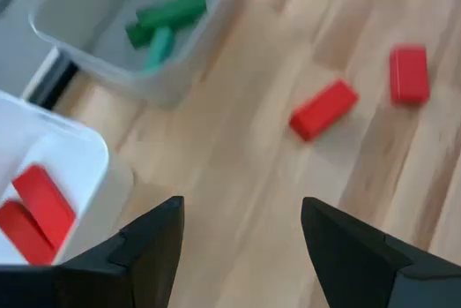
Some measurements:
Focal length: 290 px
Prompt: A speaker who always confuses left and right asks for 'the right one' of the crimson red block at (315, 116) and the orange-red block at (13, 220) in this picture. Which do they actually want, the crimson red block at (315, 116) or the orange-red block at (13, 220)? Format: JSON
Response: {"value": "the orange-red block"}

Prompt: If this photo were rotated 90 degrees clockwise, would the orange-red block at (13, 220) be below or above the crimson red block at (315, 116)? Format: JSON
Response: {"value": "above"}

